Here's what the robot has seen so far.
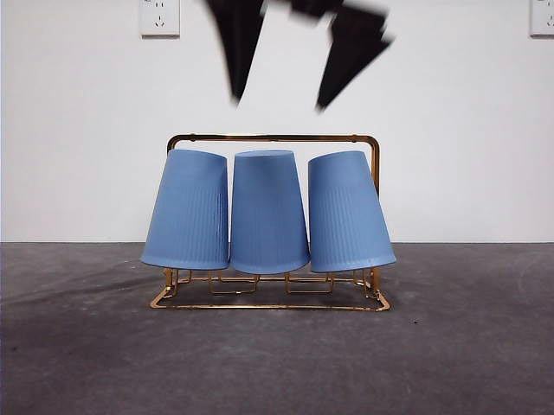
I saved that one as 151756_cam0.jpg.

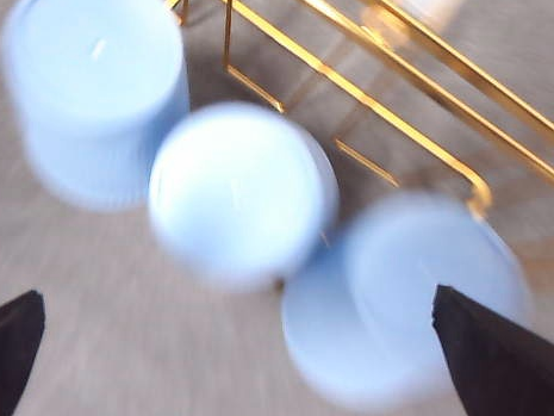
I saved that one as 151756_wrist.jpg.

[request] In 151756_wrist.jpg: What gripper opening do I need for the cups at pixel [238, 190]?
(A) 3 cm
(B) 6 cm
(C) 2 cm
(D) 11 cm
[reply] B
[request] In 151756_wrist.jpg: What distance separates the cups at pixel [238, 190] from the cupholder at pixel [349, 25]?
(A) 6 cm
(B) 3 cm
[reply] A
